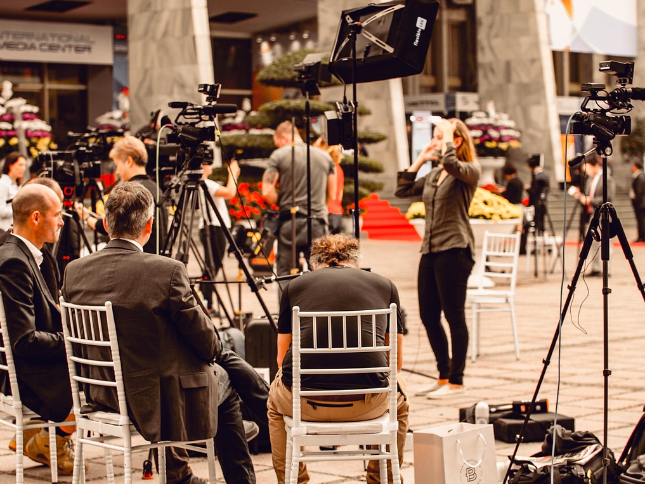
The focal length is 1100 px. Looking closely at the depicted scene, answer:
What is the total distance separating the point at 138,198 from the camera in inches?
165

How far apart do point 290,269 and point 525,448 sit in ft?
12.4

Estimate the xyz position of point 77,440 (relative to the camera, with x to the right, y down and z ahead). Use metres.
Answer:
(-0.95, 0.77, 4.28)

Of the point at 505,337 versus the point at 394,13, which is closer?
the point at 394,13

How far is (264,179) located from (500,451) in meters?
4.24

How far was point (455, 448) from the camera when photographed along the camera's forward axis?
429 cm

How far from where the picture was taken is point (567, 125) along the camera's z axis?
438 cm

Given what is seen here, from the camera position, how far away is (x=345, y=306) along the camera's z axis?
412 cm

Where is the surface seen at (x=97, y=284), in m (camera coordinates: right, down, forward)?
(-0.84, 0.16, 4.10)

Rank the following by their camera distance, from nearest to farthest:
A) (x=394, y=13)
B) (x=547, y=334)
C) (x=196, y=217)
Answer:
(x=394, y=13)
(x=547, y=334)
(x=196, y=217)

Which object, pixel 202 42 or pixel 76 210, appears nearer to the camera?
pixel 76 210

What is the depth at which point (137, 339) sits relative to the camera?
4032 mm

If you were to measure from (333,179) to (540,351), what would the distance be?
88.0 inches

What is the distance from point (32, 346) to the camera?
179 inches

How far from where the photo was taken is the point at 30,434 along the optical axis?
5414mm

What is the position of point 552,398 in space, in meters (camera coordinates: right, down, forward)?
(1.41, 0.96, 6.75)

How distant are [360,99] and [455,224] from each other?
59.8ft

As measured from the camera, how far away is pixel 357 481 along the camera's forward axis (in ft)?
16.5

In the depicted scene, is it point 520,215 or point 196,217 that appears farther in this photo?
point 196,217

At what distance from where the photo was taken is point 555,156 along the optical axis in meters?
27.4

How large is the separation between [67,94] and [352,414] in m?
27.0

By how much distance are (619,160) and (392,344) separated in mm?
29206

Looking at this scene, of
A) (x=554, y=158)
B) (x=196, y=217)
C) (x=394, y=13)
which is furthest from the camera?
(x=554, y=158)
